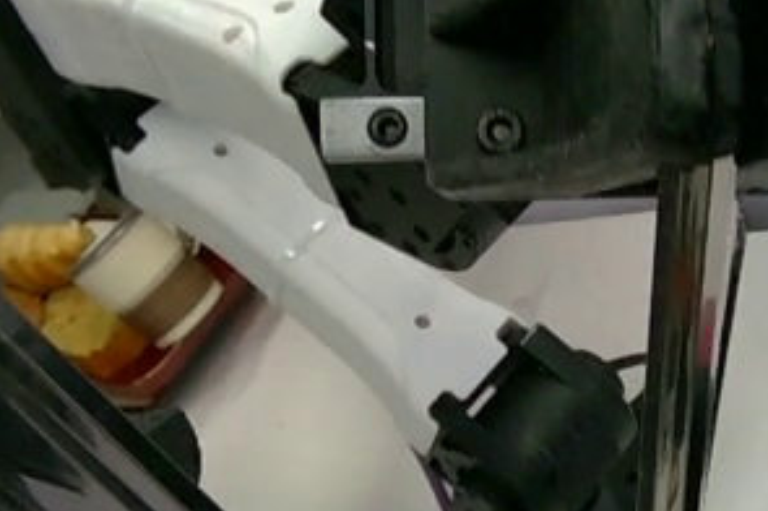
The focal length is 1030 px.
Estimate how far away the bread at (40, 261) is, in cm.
72.7
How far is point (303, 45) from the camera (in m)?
0.327
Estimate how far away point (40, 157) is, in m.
0.476
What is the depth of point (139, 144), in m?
0.462
